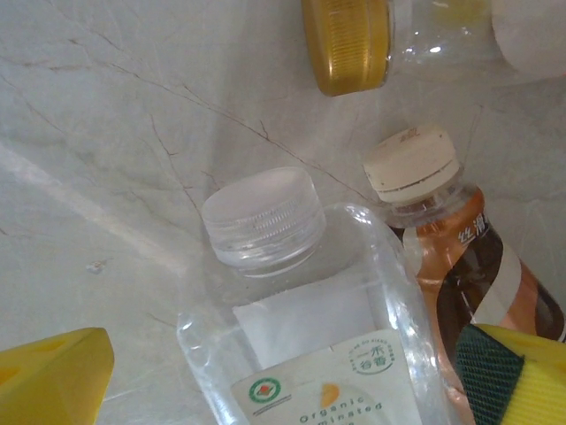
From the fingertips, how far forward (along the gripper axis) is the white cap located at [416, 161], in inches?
approximately 1.9 inches
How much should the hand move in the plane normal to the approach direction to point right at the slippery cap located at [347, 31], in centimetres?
right: 1.7 centimetres, up: 7.5 centimetres
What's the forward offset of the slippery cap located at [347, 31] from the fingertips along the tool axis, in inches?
approximately 1.5 inches
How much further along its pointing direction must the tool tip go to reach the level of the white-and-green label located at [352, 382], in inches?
approximately 0.7 inches
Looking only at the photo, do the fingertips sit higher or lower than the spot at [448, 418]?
higher
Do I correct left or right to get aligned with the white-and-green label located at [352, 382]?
right
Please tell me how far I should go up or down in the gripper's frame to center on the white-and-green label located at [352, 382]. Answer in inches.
down: 1.5 inches
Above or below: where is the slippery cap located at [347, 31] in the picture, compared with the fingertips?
above
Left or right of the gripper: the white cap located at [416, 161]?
right
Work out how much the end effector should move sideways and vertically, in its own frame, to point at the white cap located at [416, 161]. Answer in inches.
right: 1.8 inches, up: 1.4 inches
